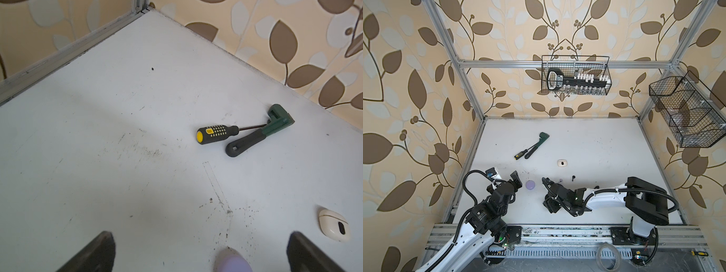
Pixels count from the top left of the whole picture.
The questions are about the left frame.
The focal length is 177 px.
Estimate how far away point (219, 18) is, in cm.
52.0
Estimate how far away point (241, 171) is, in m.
0.319
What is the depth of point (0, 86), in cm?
28.8
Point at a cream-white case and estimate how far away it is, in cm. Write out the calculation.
Location: (333, 224)
Edges: (329, 237), (339, 213)
Size in pixels = √((339 − 329)² + (237 − 213)²) = 26 px
Real size ≈ 4.6 cm
Distance = focal length × real size ÷ size in pixels = 177 × 4.6 ÷ 26 = 31.3 cm
